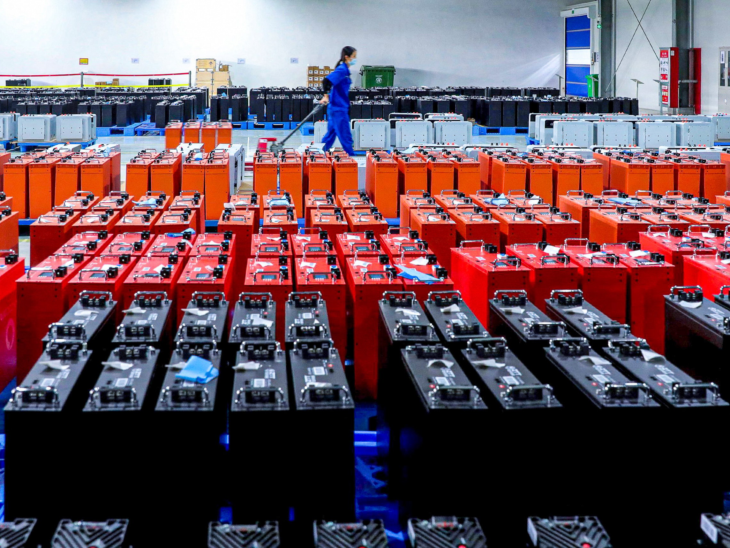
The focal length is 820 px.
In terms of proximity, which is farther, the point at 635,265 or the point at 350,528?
the point at 635,265

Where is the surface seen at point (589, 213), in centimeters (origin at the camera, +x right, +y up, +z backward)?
(198, 53, -732)

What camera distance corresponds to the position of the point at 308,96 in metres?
20.2

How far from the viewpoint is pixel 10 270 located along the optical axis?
4835 mm

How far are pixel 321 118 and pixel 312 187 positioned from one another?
1068 centimetres

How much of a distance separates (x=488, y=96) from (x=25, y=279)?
66.0ft

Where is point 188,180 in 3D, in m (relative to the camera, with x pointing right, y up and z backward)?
(-2.06, 1.09, -9.55)

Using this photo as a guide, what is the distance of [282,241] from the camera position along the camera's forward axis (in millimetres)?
5817

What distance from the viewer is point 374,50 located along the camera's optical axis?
30586mm

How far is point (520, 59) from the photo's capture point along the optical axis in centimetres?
3125

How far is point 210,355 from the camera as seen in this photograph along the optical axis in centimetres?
334

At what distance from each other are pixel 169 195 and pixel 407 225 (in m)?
2.80

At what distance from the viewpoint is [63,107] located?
1749 centimetres

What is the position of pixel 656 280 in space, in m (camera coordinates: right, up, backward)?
(1.82, -0.04, -5.20)

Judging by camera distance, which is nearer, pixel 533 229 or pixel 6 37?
pixel 533 229

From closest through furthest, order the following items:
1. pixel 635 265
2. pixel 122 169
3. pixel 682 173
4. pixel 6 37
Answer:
1. pixel 635 265
2. pixel 682 173
3. pixel 122 169
4. pixel 6 37

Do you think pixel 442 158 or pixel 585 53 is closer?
pixel 442 158

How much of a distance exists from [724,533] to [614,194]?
700 centimetres

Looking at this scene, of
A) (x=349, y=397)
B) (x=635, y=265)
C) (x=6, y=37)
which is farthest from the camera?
(x=6, y=37)

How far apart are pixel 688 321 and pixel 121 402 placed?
2750 mm

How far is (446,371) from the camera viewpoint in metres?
3.16

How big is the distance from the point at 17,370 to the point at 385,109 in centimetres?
1448

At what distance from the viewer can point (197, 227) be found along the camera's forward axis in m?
7.40
